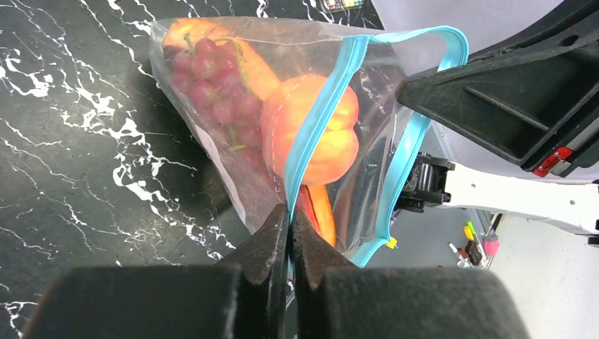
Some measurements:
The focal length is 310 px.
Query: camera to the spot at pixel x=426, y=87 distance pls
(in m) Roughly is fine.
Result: Approx. 0.18 m
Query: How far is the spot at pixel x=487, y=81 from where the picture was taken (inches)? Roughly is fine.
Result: Approx. 7 in
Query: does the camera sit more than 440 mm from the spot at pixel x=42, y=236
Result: Nope
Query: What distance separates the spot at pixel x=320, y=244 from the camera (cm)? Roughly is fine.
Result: Approx. 9 cm
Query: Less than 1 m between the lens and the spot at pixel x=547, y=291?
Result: Nope
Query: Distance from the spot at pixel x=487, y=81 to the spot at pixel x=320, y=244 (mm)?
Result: Approx. 143 mm
